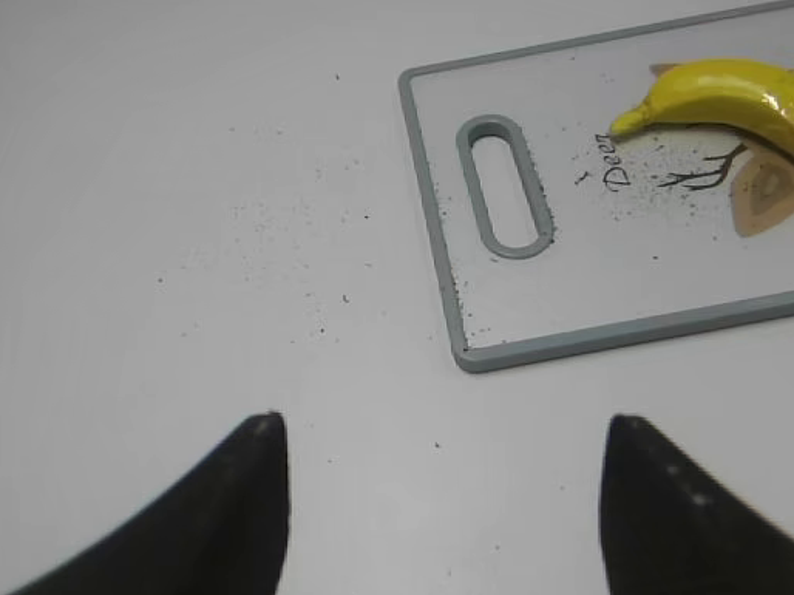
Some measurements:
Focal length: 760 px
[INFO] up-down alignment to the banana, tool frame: up 0.014m
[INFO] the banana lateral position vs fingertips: right 0.178m
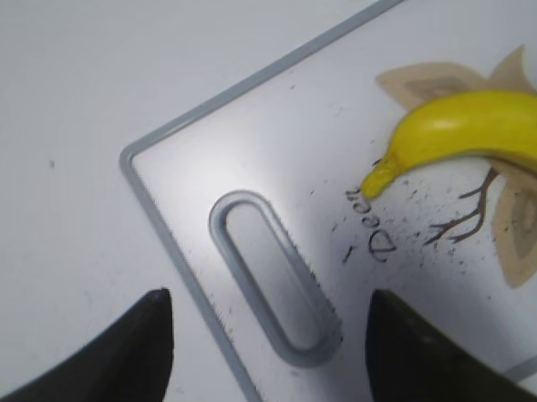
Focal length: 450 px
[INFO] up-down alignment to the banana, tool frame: up 0.032m
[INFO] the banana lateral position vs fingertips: right 0.113m
